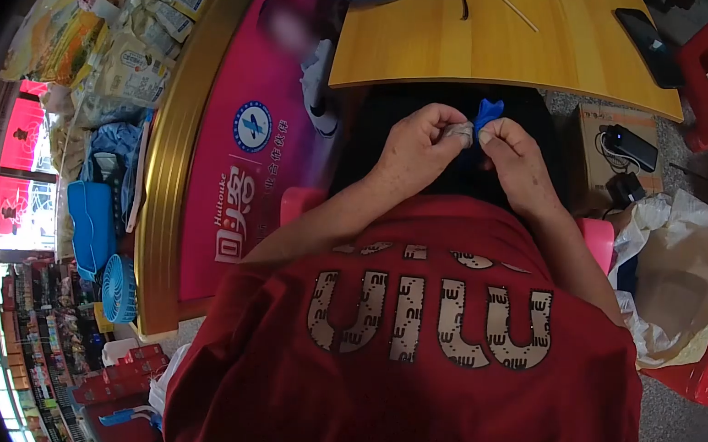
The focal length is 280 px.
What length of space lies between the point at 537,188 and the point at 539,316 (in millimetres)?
128

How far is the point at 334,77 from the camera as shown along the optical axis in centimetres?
43.1

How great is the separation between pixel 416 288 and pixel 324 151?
1.791 ft

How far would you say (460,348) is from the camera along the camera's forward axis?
14.8 cm

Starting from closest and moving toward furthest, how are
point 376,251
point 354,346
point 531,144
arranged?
point 354,346 < point 376,251 < point 531,144

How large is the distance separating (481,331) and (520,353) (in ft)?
0.094

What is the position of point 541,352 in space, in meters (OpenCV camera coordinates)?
(0.110, 0.080, 0.128)

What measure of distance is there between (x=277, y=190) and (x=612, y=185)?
782mm

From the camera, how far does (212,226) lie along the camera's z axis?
41.7 cm

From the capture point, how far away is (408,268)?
0.180 metres

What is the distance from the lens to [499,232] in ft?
0.766

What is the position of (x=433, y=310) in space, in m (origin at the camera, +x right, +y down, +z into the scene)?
(0.048, 0.055, 0.160)

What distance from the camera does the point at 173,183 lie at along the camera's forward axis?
0.323 metres

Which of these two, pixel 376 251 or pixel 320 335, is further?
pixel 376 251

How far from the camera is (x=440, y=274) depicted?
0.174 meters

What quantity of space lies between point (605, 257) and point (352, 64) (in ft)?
1.538

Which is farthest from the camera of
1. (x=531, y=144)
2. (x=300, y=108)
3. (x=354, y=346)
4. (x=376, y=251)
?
(x=300, y=108)

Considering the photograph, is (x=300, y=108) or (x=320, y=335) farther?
(x=300, y=108)

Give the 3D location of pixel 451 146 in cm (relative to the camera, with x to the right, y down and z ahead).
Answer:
(9.3, -7.3, 25.4)

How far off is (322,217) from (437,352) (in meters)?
0.172

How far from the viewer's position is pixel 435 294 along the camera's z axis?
0.166 m

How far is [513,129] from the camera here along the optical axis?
0.234 m

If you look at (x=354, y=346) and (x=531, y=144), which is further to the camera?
(x=531, y=144)
